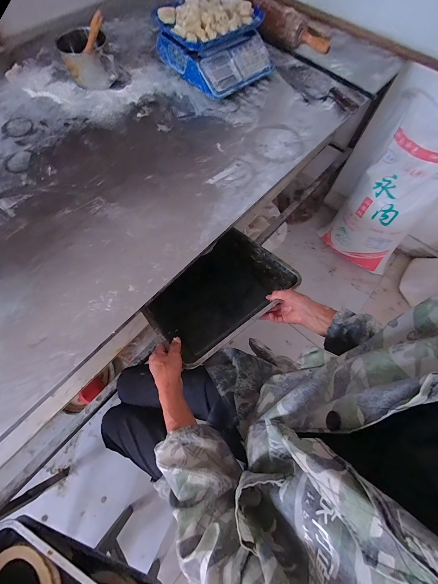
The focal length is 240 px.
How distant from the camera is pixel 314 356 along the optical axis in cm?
46.9

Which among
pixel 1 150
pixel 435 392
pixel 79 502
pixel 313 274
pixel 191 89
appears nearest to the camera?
pixel 435 392

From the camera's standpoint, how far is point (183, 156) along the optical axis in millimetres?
663

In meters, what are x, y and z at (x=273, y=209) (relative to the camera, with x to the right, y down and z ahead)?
(0.272, -0.416, 1.222)

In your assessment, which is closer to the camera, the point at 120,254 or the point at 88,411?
the point at 120,254

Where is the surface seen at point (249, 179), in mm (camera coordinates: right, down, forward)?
(78, -292, 630)

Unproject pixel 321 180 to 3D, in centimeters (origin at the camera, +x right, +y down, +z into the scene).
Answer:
(46.1, -49.7, 108.6)

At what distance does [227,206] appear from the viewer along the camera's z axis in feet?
1.94

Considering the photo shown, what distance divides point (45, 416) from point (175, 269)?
24.12 inches

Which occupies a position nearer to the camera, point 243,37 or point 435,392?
point 435,392

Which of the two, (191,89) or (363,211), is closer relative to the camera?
(191,89)

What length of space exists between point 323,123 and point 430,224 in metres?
0.88

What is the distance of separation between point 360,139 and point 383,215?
1.143 ft

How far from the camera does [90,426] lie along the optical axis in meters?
1.12

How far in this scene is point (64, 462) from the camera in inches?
42.39

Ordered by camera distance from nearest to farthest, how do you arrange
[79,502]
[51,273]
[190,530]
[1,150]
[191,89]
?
[190,530], [51,273], [1,150], [191,89], [79,502]

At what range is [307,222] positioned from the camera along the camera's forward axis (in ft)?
4.82

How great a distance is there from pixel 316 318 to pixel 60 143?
0.83 meters

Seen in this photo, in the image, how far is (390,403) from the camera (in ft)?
0.72

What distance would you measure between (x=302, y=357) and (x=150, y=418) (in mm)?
418

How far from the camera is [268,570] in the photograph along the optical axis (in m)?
0.21

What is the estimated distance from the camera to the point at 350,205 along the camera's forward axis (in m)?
1.22

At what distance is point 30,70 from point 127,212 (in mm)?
713
